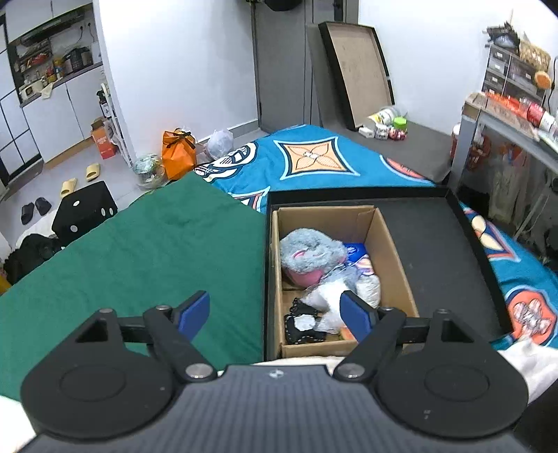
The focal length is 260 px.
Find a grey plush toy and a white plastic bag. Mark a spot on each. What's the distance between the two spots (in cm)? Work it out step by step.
Grey plush toy: at (310, 253), depth ≈ 35.3 cm
White plastic bag: at (219, 145), depth ≈ 145.4 cm
Difference across the image ≈ 65.9 cm
Depth difference = 145.4 − 35.3 = 110.1 cm
Straight-line distance = √(difference across the image² + depth difference²) = √(65.9² + 110.1²) = 128.3 cm
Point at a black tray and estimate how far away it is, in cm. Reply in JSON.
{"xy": [448, 269], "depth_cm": 40.0}
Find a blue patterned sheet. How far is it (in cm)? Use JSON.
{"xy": [301, 156], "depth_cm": 67.2}
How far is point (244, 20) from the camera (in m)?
1.246
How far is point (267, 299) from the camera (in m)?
0.375
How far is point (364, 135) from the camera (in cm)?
82.9
